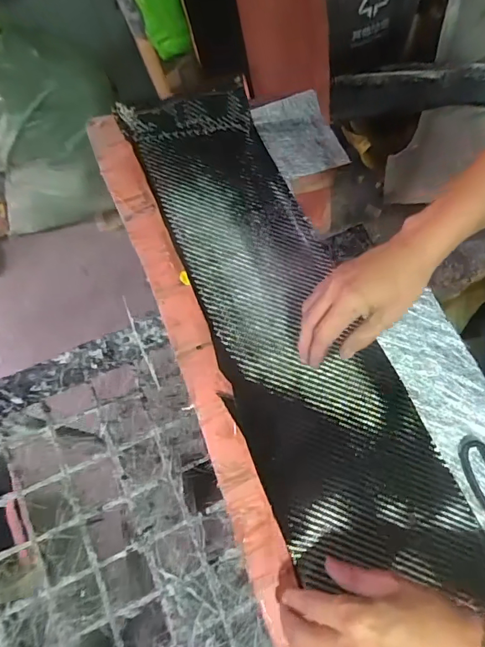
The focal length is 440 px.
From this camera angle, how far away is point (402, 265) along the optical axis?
1.190ft

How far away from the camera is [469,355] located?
1.520 feet

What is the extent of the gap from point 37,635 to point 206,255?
447mm

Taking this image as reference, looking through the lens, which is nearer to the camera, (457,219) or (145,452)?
(457,219)

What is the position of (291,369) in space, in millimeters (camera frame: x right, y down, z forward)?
(60, 48, 476)

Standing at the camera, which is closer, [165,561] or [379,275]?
[379,275]

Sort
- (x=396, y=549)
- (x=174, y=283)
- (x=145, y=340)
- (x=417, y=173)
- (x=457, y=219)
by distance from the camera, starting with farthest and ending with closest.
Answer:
(x=417, y=173) → (x=145, y=340) → (x=174, y=283) → (x=396, y=549) → (x=457, y=219)

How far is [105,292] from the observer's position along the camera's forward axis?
1.515 m

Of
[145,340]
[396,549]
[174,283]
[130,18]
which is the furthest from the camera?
[130,18]

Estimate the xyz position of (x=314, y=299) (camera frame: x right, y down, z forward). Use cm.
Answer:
(7.3, -2.4, 40.9)

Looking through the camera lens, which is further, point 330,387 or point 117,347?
point 117,347

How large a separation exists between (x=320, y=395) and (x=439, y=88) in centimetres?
98.6

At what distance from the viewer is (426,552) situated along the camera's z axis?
0.407 meters

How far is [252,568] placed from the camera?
418 mm

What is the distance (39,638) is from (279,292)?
1.472 ft

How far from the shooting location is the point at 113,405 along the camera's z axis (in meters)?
0.568

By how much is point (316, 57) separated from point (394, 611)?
1.372 meters

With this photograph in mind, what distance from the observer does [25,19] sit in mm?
1308

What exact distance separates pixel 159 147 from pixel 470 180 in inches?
15.85

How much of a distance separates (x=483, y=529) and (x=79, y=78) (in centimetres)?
130.7

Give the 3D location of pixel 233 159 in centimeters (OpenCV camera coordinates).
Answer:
(-0.4, -22.2, 58.7)

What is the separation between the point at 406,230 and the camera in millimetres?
375

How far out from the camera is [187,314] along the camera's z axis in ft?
1.650
